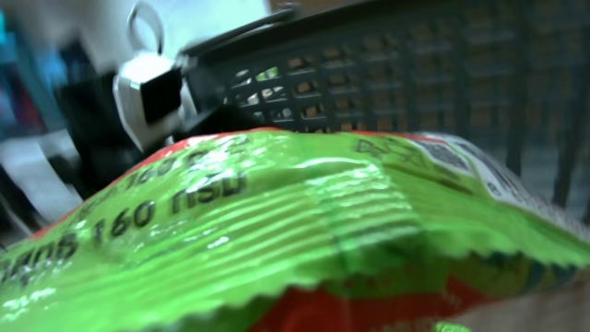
**Question:** Guess how far the spot at x=416, y=124 is from the lens. (in centimeters) Use a full sentence.
**Answer:** The camera is separated from the spot at x=416, y=124 by 27.3 cm.

**Question:** The spot at x=298, y=56 is how far from the camera, in centimeters? Use a full sentence.
**Answer:** From where the picture was taken, the spot at x=298, y=56 is about 27.4 cm away.

**Question:** how far the spot at x=235, y=92 from the spot at x=416, y=124
(in centimeters) Use a full sentence.
**Answer:** A straight line from the spot at x=235, y=92 to the spot at x=416, y=124 would be 17.9 cm long.

**Question:** How far away from the viewer does the spot at x=442, y=79 sit, in centimeters? Use a full sentence.
**Answer:** The estimated depth of the spot at x=442, y=79 from the camera is 24.4 cm.

**Question:** How far does the spot at x=148, y=72 lie from the point of view of this shot, in centimeters? Use a full sentence.
**Answer:** In this image, the depth of the spot at x=148, y=72 is roughly 22.8 cm.

**Question:** For this image, determine the depth of the spot at x=267, y=35. (in centimeters) Use a full sentence.
**Answer:** The spot at x=267, y=35 sits 27.1 cm from the camera.

**Question:** I'm trying to tell which is farther from the camera, the spot at x=346, y=48 or the spot at x=235, y=92. Use a full sentence.
**Answer:** Comparing the spot at x=235, y=92 and the spot at x=346, y=48, the more distant object is the spot at x=235, y=92.

